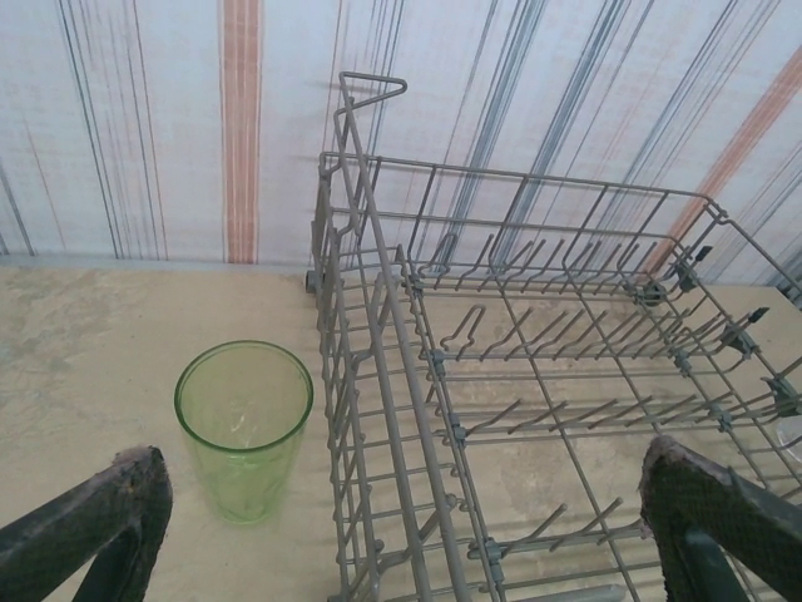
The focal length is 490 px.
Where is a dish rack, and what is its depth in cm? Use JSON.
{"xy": [510, 348], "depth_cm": 57.3}
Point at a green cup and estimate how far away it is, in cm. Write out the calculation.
Pixel: (243, 395)
Opposite edges: (210, 500), (261, 341)
Span in the image = √((261 − 210)² + (500 − 341)²) = 167 px
True span ≈ 11.5 cm
Depth = focal length × true span / span in the image = 490 × 11.5 / 167 = 33.7 cm
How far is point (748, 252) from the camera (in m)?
0.776
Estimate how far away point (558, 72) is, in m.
0.515
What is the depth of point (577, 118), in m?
0.558
